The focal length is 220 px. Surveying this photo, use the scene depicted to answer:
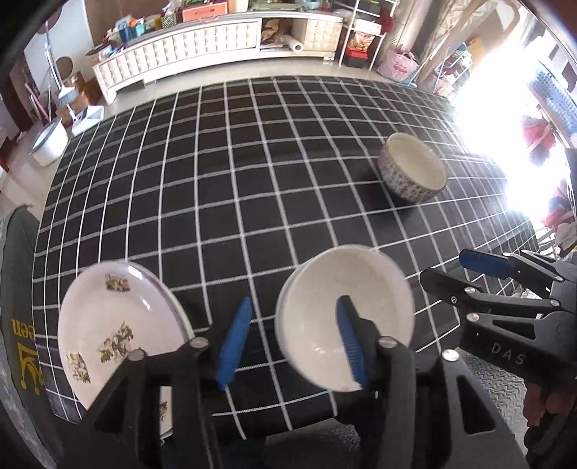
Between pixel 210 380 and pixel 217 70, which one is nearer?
pixel 210 380

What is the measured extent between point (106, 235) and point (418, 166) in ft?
1.493

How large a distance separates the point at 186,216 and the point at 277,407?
0.774 ft

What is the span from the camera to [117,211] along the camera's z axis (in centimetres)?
23.1

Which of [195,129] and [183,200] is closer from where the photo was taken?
[183,200]

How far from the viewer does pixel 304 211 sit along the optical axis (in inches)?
10.23

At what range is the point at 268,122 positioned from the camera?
31.3cm

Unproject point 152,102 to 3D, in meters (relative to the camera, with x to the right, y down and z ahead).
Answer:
(-0.289, -0.287, 0.318)

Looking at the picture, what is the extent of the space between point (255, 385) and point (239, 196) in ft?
0.697

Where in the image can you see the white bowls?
(317, 315)

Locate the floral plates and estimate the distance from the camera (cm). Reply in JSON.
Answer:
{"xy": [119, 333], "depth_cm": 17.0}

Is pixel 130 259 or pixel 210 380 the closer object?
pixel 210 380

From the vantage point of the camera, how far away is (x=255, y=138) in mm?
297

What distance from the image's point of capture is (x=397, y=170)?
236 millimetres

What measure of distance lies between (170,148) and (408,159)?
1.185 ft

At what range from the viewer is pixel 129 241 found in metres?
0.220

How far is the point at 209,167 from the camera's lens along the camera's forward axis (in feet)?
0.884

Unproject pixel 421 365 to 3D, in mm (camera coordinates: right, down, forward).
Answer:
(50, 48, 65)

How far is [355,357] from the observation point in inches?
3.15
